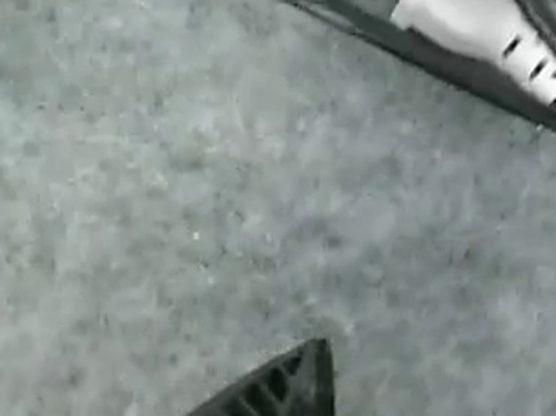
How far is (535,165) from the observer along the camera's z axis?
0.17m

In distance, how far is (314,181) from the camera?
16.9 centimetres

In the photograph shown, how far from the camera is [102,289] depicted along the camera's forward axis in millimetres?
161

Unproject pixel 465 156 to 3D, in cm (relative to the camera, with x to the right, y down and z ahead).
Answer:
(4.0, -1.1, 17.2)

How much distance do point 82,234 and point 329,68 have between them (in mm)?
59

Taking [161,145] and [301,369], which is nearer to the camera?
[301,369]

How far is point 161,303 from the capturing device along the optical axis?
16.1cm

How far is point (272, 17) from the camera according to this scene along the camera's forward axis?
17.6cm

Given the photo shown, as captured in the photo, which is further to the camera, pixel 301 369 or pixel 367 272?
pixel 367 272

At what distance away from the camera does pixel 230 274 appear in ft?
0.54

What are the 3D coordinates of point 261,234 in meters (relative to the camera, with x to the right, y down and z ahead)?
(-0.003, 0.005, 0.166)

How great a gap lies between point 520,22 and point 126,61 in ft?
0.27

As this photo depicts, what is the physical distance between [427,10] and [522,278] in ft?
0.20

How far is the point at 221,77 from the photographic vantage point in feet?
0.56

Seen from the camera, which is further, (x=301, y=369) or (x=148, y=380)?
(x=148, y=380)

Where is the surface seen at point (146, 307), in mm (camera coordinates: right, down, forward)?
(-25, 19, 161)

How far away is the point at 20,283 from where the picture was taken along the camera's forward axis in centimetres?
16.0

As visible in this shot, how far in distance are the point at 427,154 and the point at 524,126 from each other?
2.3 cm

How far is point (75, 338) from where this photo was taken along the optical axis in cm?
15.9

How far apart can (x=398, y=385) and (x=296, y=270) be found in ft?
0.10

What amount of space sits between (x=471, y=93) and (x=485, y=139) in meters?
0.01
